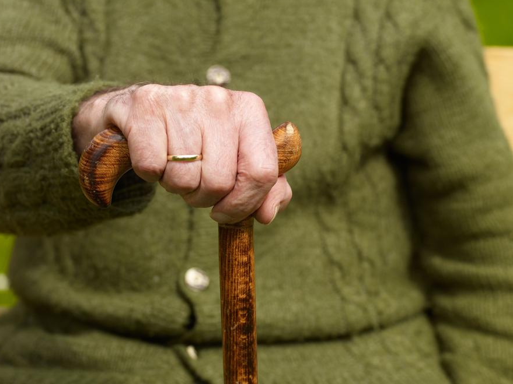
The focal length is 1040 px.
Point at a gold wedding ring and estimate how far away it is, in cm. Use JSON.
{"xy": [184, 158], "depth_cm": 59.6}
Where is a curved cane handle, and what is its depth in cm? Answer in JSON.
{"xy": [118, 159], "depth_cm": 61.5}
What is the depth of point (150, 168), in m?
0.597
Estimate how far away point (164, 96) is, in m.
0.616
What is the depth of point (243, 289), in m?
0.637
